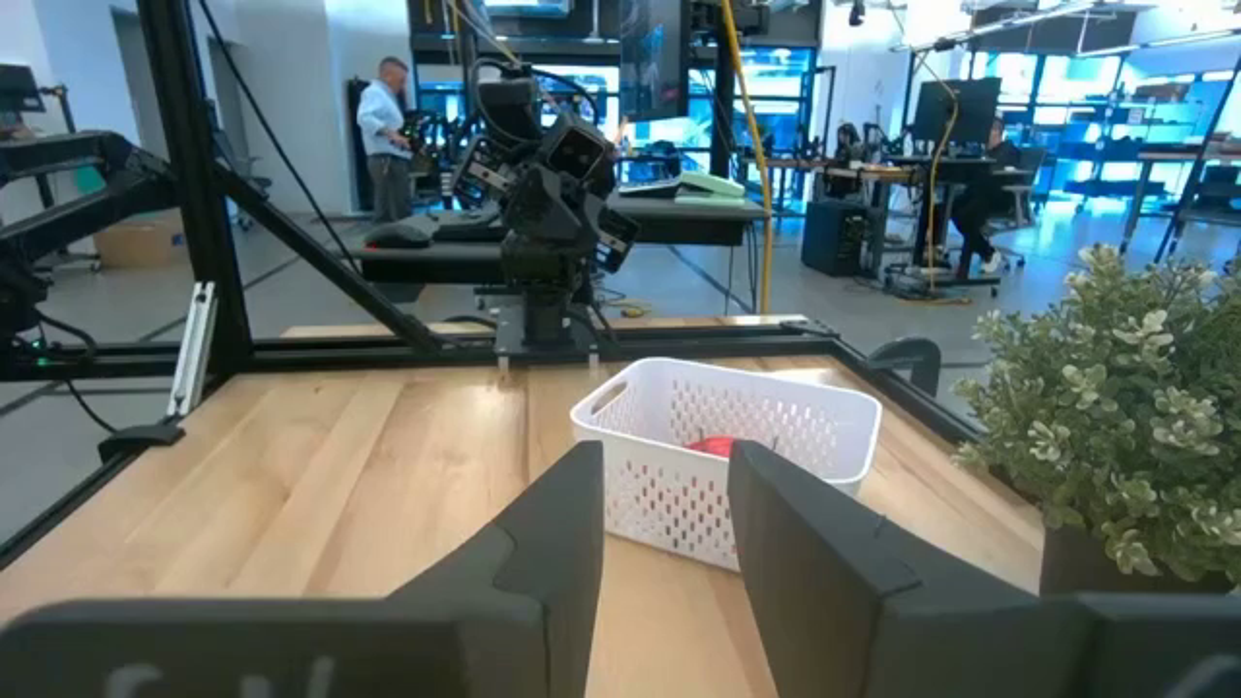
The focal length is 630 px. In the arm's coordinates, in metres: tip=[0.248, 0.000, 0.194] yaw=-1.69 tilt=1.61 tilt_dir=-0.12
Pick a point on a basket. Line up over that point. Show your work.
Basket: pixel (669, 404)
Spot straight below the gripper: below the picture
Offset right in the picture ≈ 0.032 m
Offset up in the picture ≈ 0.402 m
Picture right, in the arm's axes = (cos(yaw), sin(yaw)) = (cos(-1.69), sin(-1.69)) = (-0.119, -0.993)
Picture up, in the arm's axes = (-sin(yaw), cos(yaw)) = (0.993, -0.119)
Move = offset right * picture right + offset up * picture up = 0.032 * (-0.119, -0.993) + 0.402 * (0.993, -0.119) = (0.395, -0.080) m
New position = tip + move = (0.248, 0.000) + (0.395, -0.080) = (0.643, -0.080) m
Length of the move = sqrt(0.395^2 + (-0.080)^2) = 0.403 m
Lined up to begin with (within 0.02 m)? 0.403 >= 0.02, so no
